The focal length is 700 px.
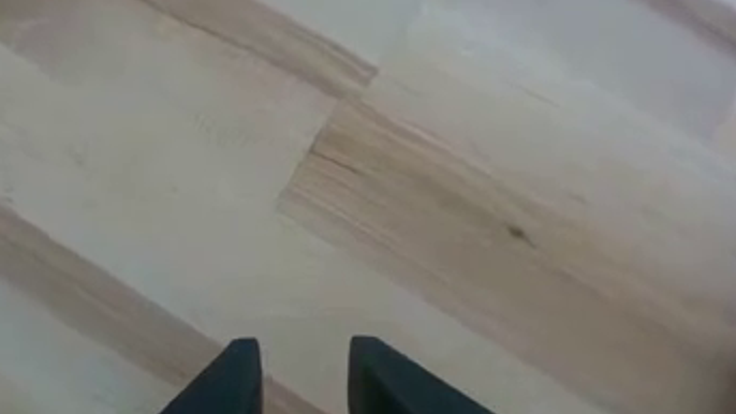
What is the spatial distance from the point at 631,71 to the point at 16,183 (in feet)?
0.653

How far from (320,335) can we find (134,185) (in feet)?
0.247

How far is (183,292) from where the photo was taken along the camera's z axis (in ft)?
0.683

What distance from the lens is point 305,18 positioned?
9.16 inches

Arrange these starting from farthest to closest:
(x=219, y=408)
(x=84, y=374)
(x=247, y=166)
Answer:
(x=247, y=166), (x=84, y=374), (x=219, y=408)

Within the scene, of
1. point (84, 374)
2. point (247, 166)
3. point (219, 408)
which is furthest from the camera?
point (247, 166)

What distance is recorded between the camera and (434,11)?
0.238 meters

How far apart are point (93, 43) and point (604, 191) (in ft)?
0.555

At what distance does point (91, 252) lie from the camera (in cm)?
20.8

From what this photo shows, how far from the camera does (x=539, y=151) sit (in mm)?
231

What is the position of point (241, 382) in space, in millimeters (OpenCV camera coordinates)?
(-16, 22, 85)

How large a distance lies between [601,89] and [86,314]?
0.578 feet

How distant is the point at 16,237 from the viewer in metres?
0.206

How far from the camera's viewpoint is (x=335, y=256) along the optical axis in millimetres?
216

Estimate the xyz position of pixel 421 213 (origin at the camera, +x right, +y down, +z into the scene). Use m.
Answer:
(0.016, 0.002, 0.222)

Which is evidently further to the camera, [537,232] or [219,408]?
[537,232]

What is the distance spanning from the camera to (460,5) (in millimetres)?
239

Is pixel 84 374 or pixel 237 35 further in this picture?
pixel 237 35

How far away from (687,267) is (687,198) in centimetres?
2.1

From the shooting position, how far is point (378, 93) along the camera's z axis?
0.230 meters

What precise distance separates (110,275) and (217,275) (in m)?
0.034

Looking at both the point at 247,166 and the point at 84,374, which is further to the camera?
the point at 247,166

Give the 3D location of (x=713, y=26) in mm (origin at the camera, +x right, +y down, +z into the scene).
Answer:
(108, -57, 247)
